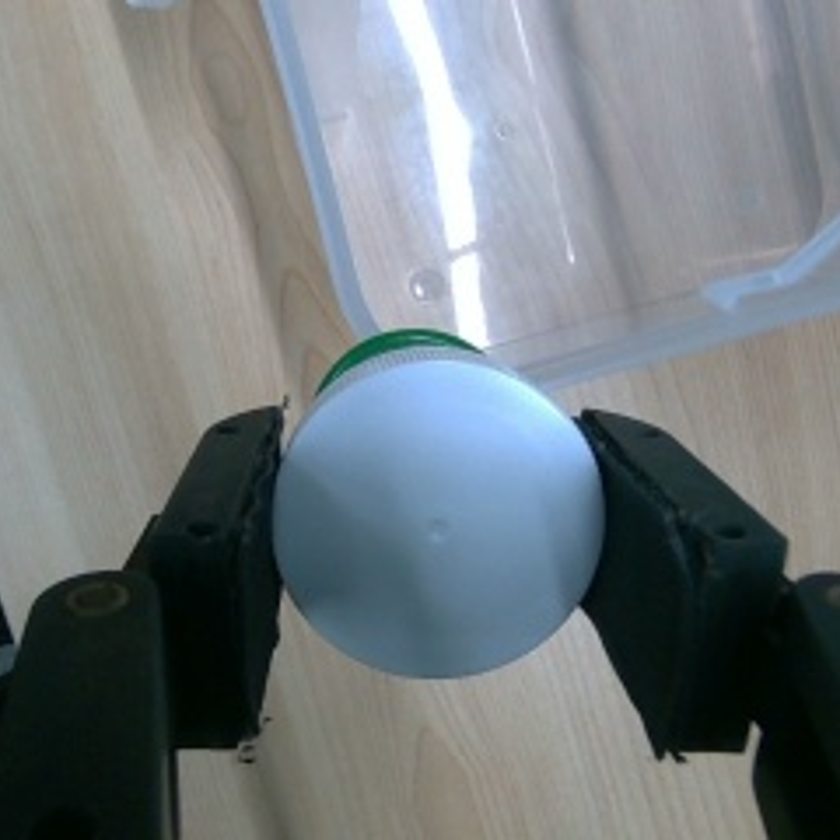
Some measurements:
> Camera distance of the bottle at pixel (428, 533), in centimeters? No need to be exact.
9 centimeters
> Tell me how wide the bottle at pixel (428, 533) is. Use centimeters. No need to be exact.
4 centimeters
